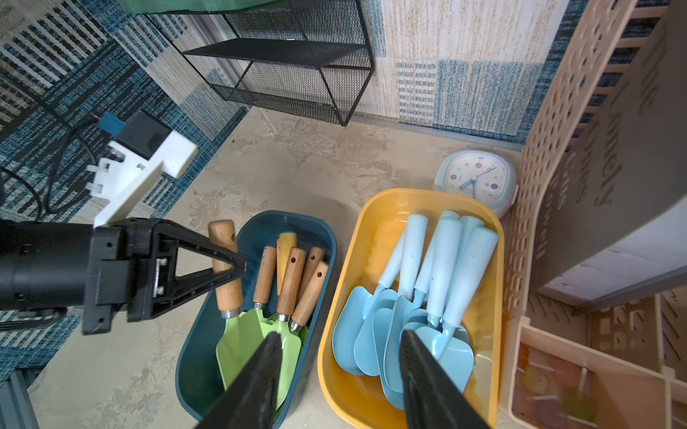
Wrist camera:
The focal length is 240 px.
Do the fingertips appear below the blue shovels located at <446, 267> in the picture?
Yes
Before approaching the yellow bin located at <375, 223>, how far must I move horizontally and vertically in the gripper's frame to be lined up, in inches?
2.0in to the right / 3.2in down
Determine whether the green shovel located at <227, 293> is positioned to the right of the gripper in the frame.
No
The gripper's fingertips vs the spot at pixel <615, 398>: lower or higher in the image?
Higher
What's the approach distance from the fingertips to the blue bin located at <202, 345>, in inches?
5.9in
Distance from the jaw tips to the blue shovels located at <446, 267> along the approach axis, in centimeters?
15.3cm
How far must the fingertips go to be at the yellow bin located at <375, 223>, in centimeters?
26.5cm
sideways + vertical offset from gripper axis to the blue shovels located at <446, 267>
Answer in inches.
4.6in to the right / 3.3in down
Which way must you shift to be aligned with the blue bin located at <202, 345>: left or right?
Left
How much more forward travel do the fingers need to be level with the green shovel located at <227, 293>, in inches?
5.0in
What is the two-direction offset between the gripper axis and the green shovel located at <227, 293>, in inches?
4.7in to the left / 3.8in down
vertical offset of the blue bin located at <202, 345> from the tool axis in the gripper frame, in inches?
8.1in down
